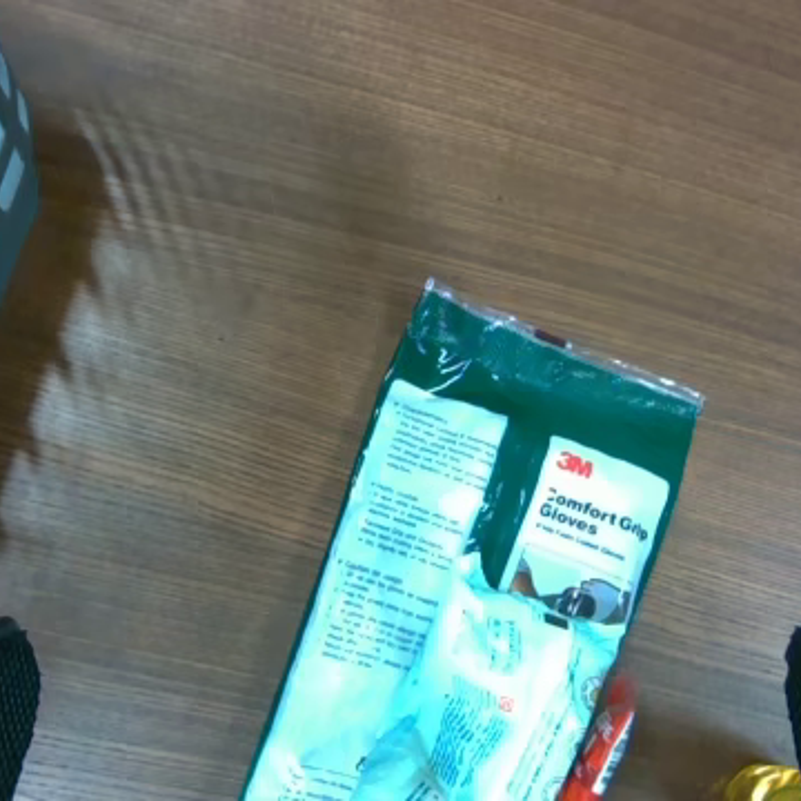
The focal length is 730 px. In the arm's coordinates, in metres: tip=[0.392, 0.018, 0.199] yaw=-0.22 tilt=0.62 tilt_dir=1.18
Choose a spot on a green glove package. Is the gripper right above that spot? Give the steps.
Green glove package: at (517, 470)
Spot straight below the gripper: (349, 558)
Offset right in the image ≈ 0.068 m
Offset up in the image ≈ 0.036 m
Image right, in the arm's axes = (cos(yaw), sin(yaw)) = (cos(-0.22), sin(-0.22)) = (0.976, -0.218)
Image up, in the arm's axes = (-sin(yaw), cos(yaw)) = (0.218, 0.976)
Move = offset right × image right + offset up × image up = 0.068 × (0.976, -0.218) + 0.036 × (0.218, 0.976) = (0.074, 0.020) m
New position = tip + move = (0.392, 0.018) + (0.074, 0.020) = (0.466, 0.038) m
Length of the move = √(0.074² + 0.020²) = 0.077 m
Lined up (within 0.02 m)? 0.077 ≥ 0.02, so no
